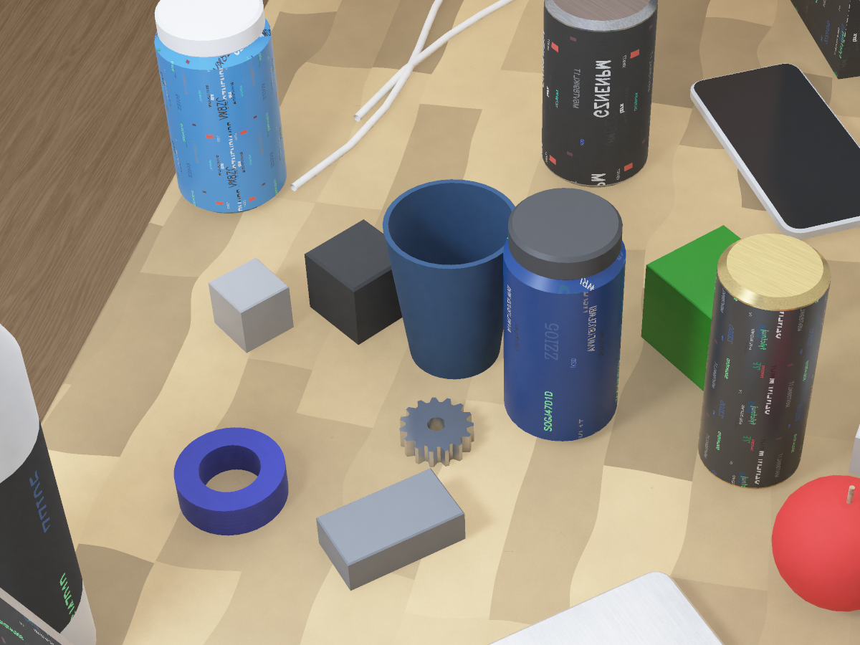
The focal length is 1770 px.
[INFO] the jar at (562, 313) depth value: 86.7 cm.
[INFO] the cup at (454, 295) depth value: 91.9 cm.
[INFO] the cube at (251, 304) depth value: 97.5 cm.
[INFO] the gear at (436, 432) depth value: 92.9 cm.
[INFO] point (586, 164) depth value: 107.3 cm.
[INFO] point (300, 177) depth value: 109.9 cm.
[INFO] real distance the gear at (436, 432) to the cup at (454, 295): 7.3 cm.
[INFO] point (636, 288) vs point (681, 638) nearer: Point (681, 638).
